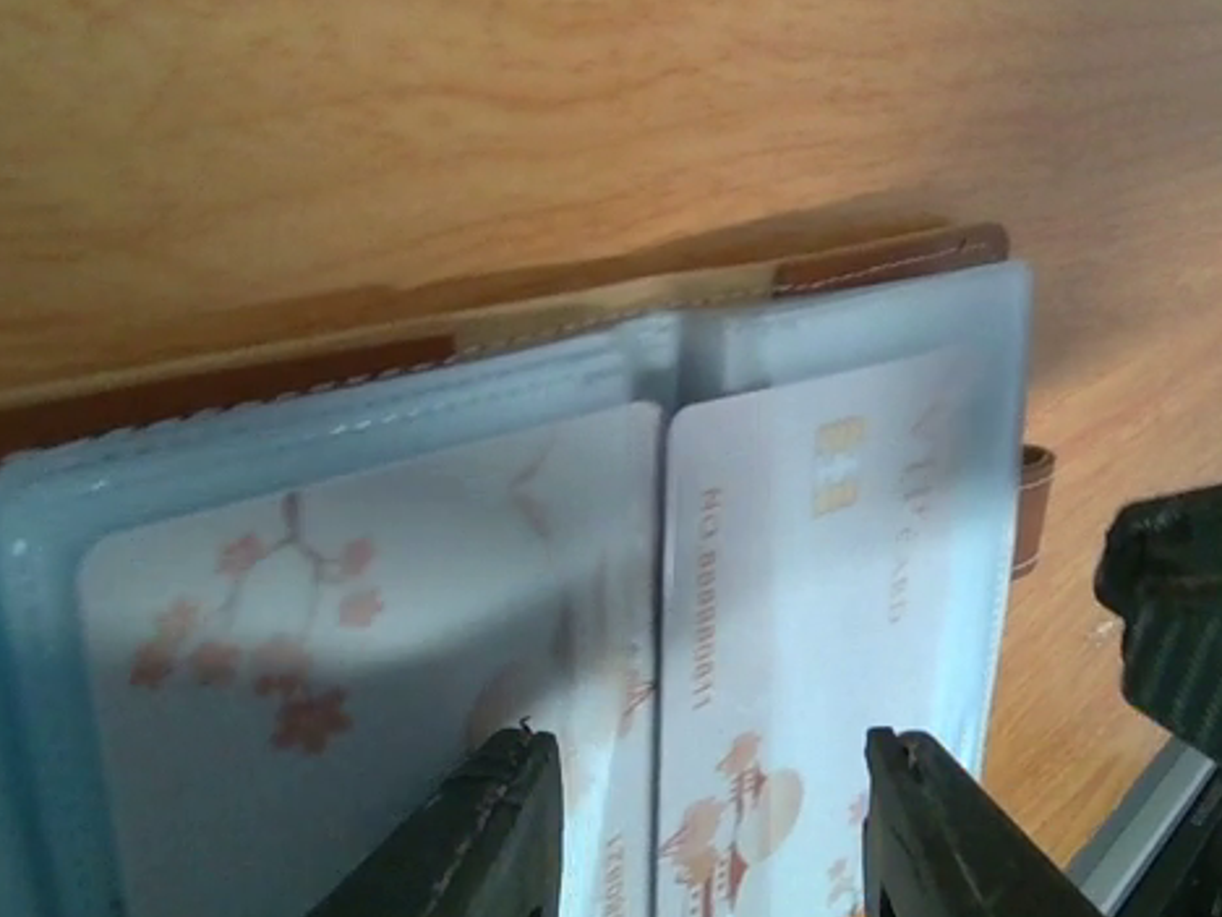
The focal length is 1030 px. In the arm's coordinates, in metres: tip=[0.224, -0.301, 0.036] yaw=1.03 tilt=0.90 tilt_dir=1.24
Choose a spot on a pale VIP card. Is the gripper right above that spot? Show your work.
Pale VIP card: at (306, 649)
Going straight down, the gripper lands at: (601, 728)
Gap right in the image ≈ -0.030 m
Gap up in the image ≈ 0.021 m
Image right, in the arm's axes = (cos(yaw), sin(yaw)) = (cos(1.03), sin(1.03)) = (0.515, 0.857)
Image up, in the arm's axes = (-sin(yaw), cos(yaw)) = (-0.857, 0.515)
Move = gap right * image right + gap up * image up = -0.030 * (0.515, 0.857) + 0.021 * (-0.857, 0.515) = (-0.033, -0.015) m
Target = tip + move = (0.224, -0.301) + (-0.033, -0.015) = (0.191, -0.316) m
Distance to move = sqrt((-0.033)^2 + (-0.015)^2) = 0.036 m
Lined up (within 0.02 m)? 0.036 >= 0.02, so no
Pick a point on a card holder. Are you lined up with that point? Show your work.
Card holder: at (45, 667)
Going straight down, the gripper lands at: (601, 728)
Gap right in the image ≈ -0.047 m
Gap up in the image ≈ 0.026 m
Image right, in the arm's axes = (cos(yaw), sin(yaw)) = (cos(1.03), sin(1.03)) = (0.515, 0.857)
Image up, in the arm's axes = (-sin(yaw), cos(yaw)) = (-0.857, 0.515)
Move = gap right * image right + gap up * image up = -0.047 * (0.515, 0.857) + 0.026 * (-0.857, 0.515) = (-0.046, -0.027) m
Target = tip + move = (0.224, -0.301) + (-0.046, -0.027) = (0.178, -0.328) m
Distance to move = sqrt((-0.046)^2 + (-0.027)^2) = 0.053 m
Lined up (within 0.02 m)? 0.053 >= 0.02, so no
